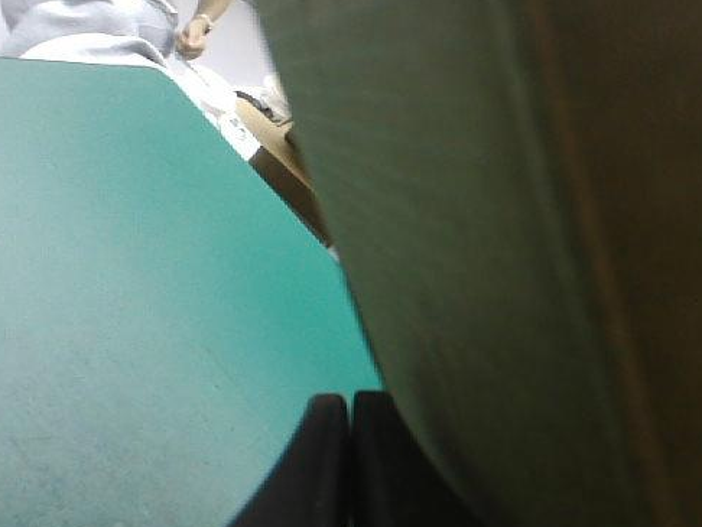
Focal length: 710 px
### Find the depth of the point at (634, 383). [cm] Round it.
6 cm

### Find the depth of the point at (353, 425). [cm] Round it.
10 cm

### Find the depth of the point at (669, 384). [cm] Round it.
6 cm

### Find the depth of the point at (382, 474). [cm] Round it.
9 cm

